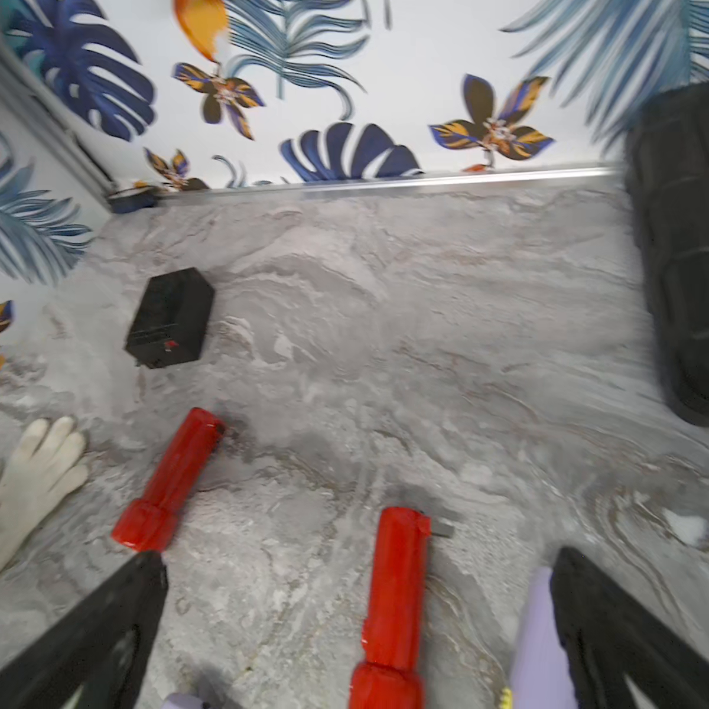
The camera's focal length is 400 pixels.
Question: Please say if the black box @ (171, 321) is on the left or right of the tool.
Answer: left

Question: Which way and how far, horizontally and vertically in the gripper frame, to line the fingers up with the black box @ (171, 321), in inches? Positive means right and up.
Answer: -8.4, -3.3

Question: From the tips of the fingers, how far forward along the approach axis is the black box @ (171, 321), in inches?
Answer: 13.4

